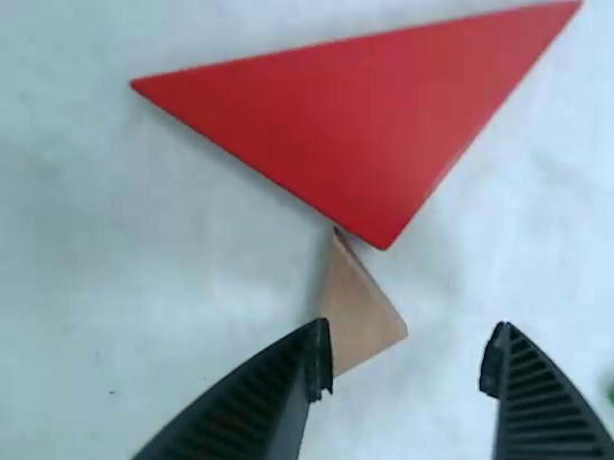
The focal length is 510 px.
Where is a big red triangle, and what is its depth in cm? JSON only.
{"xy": [359, 124], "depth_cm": 11.7}
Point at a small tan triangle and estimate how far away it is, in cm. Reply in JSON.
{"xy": [356, 315], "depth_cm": 13.5}
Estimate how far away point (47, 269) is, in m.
0.139
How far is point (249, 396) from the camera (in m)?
0.101
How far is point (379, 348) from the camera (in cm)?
13.7
